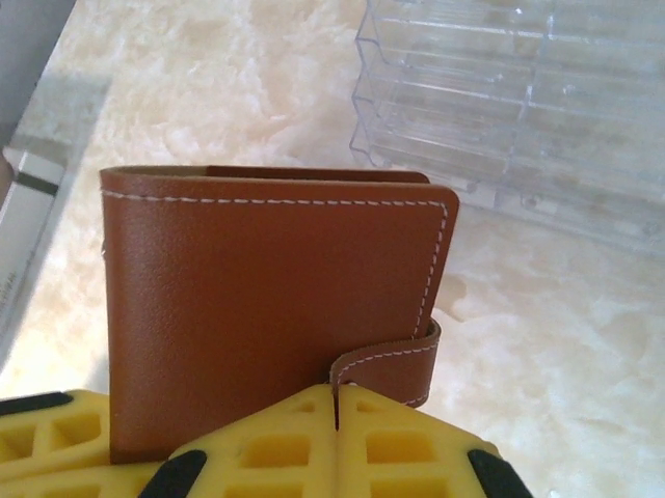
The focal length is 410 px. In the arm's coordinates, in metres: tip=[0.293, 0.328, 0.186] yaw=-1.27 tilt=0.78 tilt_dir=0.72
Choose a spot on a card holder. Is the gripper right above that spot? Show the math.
Card holder: at (270, 301)
Spot straight below the gripper: (441, 375)
Gap right in the picture ≈ -0.008 m
Gap up in the picture ≈ 0.022 m
Picture right, in the arm's axes = (cos(yaw), sin(yaw)) = (cos(-1.27), sin(-1.27)) = (0.296, -0.955)
Picture up, in the arm's axes = (-sin(yaw), cos(yaw)) = (0.955, 0.296)
Move = gap right * picture right + gap up * picture up = -0.008 * (0.296, -0.955) + 0.022 * (0.955, 0.296) = (0.019, 0.014) m
Goal = tip + move = (0.293, 0.328) + (0.019, 0.014) = (0.312, 0.342) m
Length of the move = sqrt(0.019^2 + 0.014^2) = 0.024 m
Lined up (within 0.02 m)? 0.024 >= 0.02, so no
